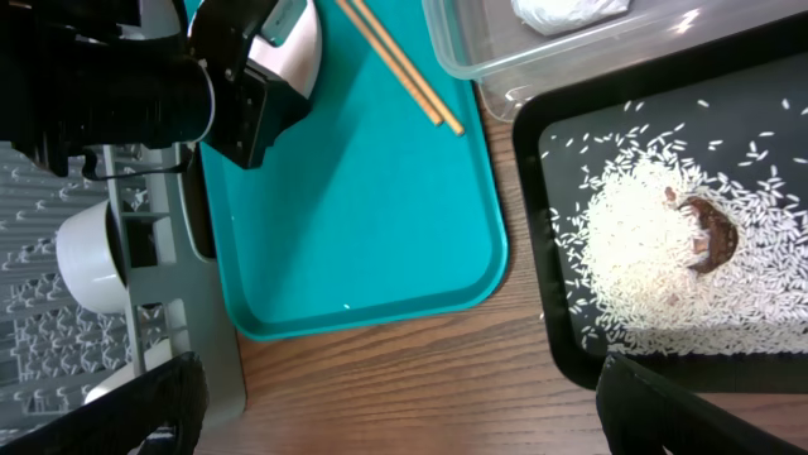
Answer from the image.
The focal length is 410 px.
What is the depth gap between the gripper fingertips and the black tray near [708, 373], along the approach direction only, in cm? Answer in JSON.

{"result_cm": 11.5}

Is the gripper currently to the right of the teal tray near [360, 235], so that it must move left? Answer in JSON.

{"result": true}

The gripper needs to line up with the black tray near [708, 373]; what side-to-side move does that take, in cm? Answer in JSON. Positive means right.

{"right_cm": 18.5}

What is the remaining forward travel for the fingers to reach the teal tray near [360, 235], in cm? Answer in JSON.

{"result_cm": 26.1}

